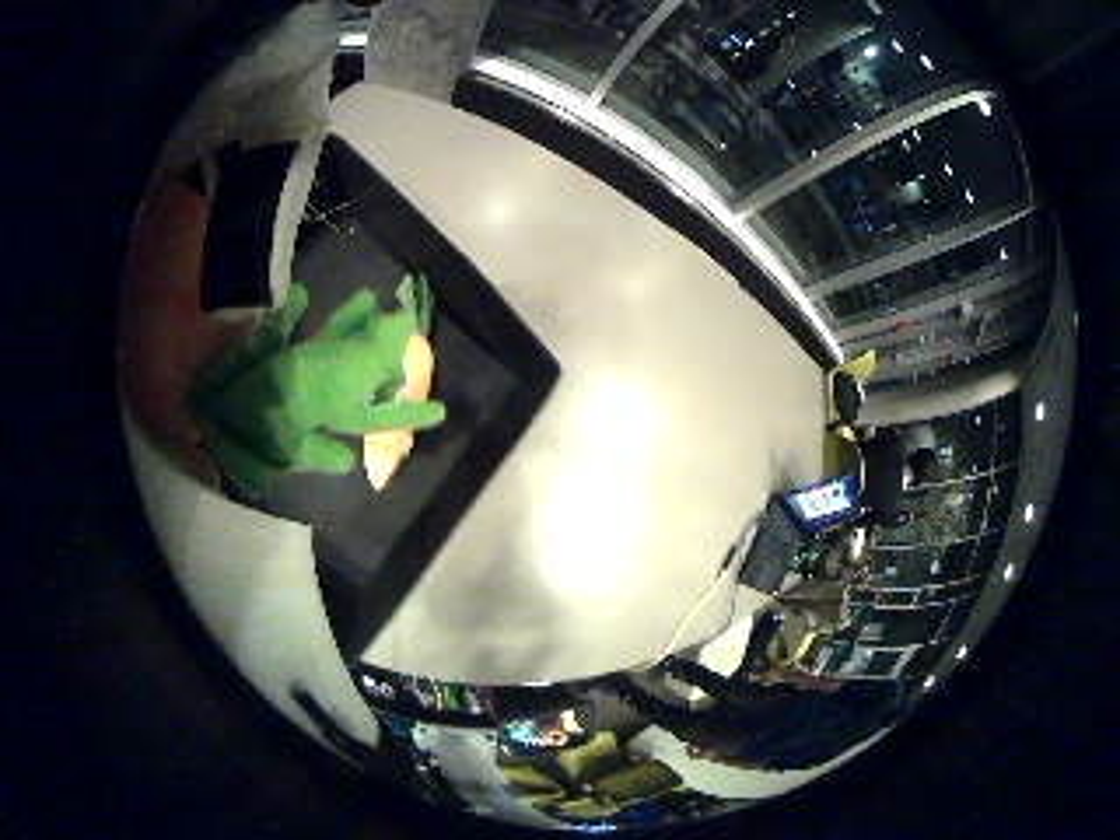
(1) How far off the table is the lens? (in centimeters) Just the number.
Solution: 34.5
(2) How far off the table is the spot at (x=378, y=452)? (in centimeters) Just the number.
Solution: 5.1
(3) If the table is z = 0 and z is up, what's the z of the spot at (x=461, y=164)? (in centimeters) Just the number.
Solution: 0.0
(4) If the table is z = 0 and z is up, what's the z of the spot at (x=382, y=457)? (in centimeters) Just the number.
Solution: 4.9
